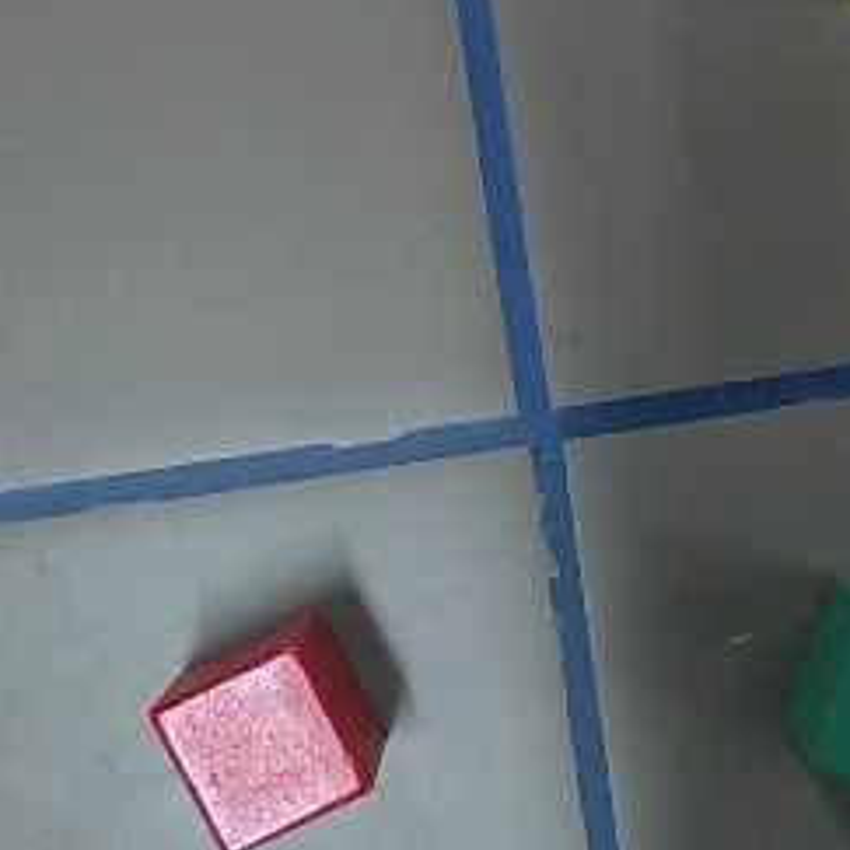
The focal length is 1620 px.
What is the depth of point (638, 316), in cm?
48.6
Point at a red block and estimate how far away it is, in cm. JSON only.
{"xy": [271, 725], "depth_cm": 46.1}
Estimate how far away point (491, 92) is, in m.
0.48
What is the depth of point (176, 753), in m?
0.46
